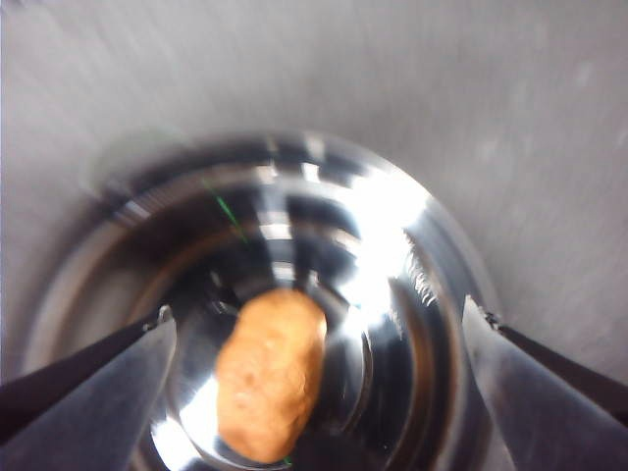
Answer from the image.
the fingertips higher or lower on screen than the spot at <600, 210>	Lower.
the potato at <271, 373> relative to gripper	Left by 1.0 inches, then down by 3.2 inches, then forward by 3.0 inches.
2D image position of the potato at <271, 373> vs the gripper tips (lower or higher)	Lower.
